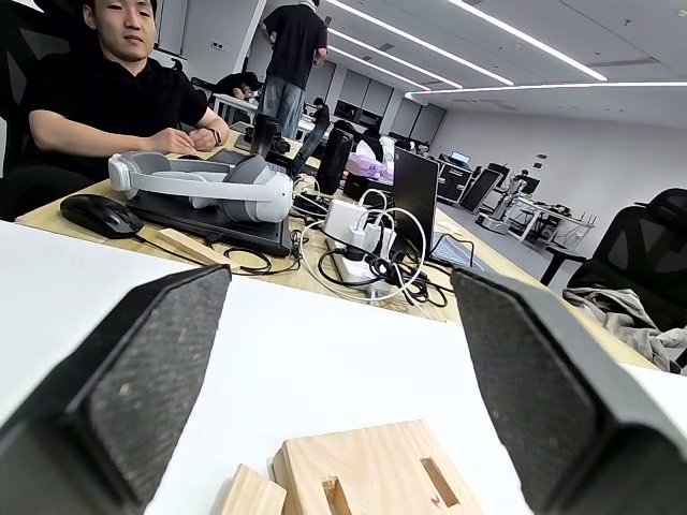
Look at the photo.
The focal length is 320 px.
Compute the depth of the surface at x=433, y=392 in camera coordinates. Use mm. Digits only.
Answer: 373
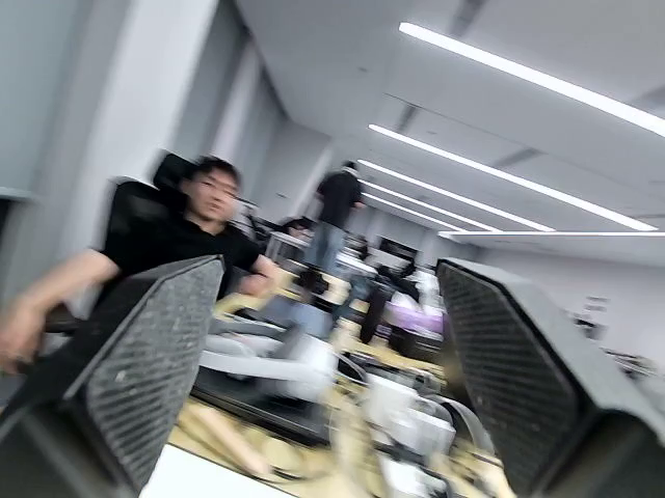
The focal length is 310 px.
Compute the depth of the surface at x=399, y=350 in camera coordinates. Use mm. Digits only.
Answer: 1164
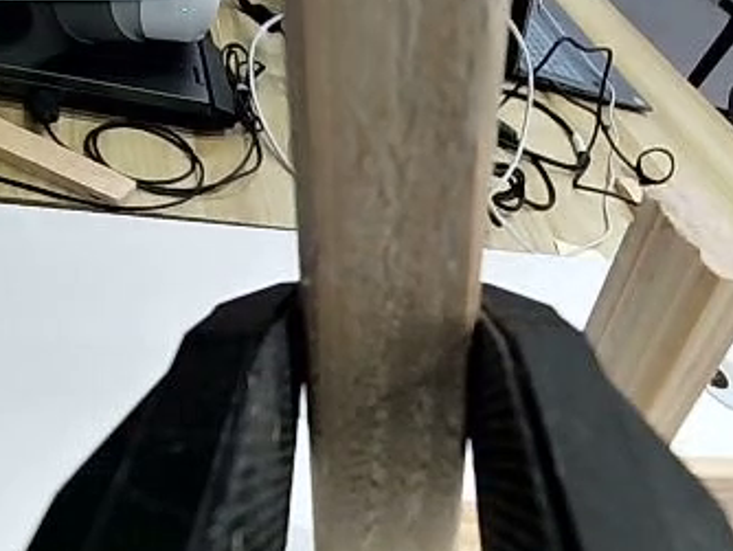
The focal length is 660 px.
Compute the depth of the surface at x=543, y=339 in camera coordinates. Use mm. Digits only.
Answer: 78
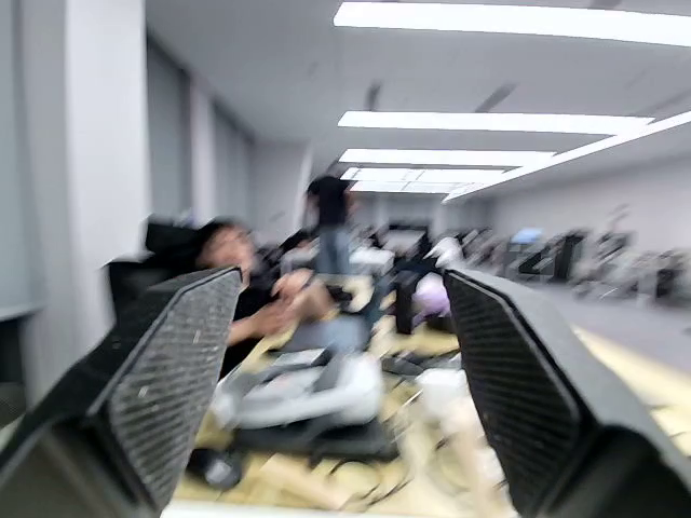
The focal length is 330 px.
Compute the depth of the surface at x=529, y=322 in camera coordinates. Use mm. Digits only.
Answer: 63
